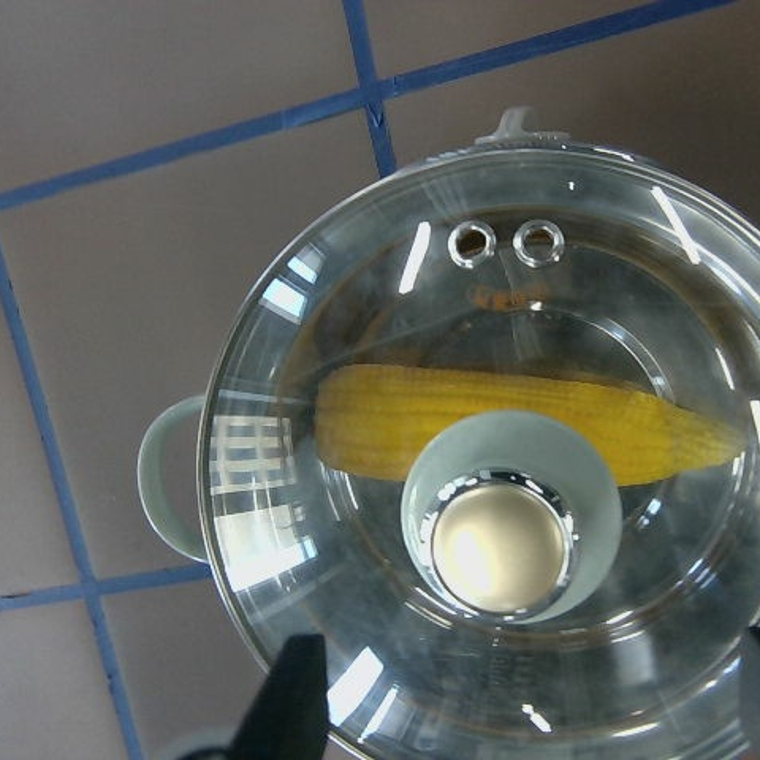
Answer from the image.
<question>Forward gap along the gripper's pointing direction between gripper tips and the lid near (507,610)?</question>
<answer>Estimated 1.7 inches.</answer>
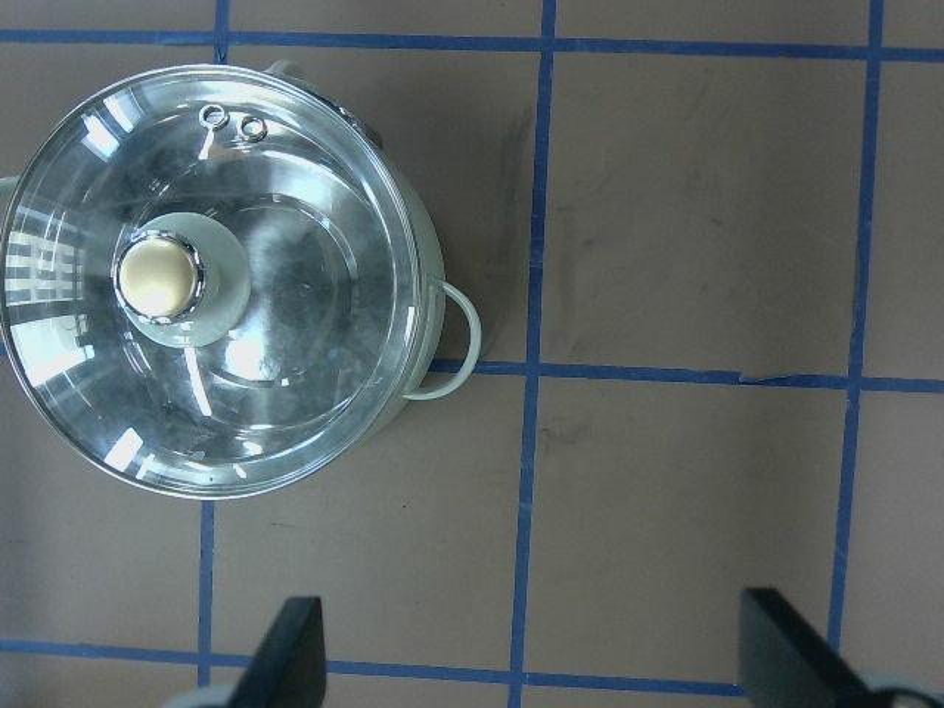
<question>Forward gap along the gripper's pointing direction between gripper tips and the lid near (211,269)?</question>
<answer>Estimated 7.3 inches.</answer>
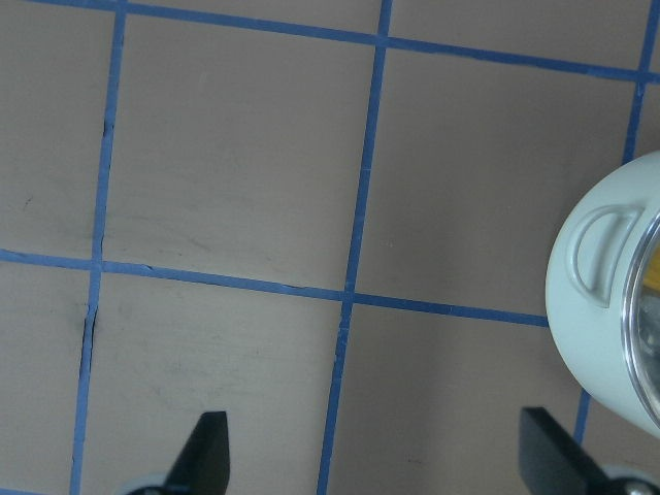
<question>Forward gap along the gripper's pointing direction between gripper tips and the pot handle near (626,211)?</question>
<answer>Estimated 7.4 inches.</answer>
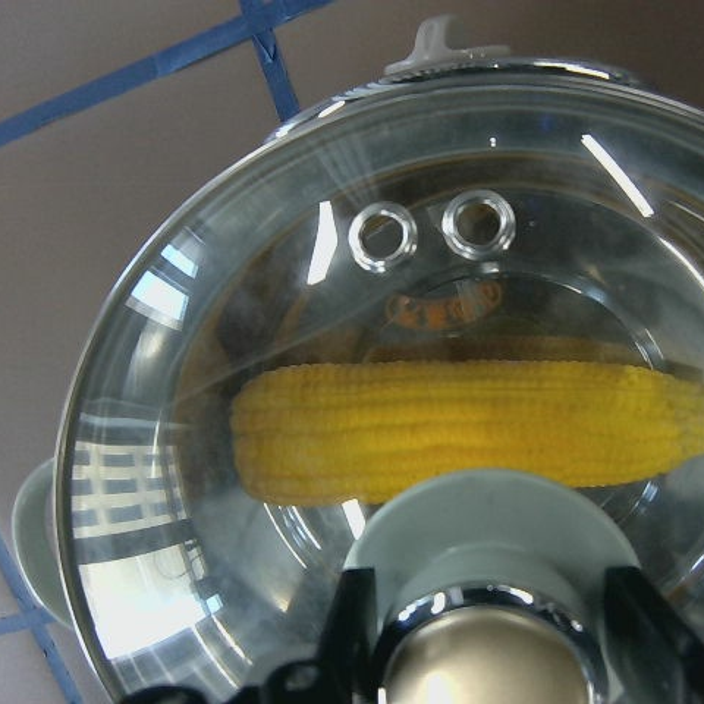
<question>Forward gap along the gripper's pointing direction between gripper tips and the corn near (327,433)?</question>
<answer>Estimated 2.7 inches.</answer>
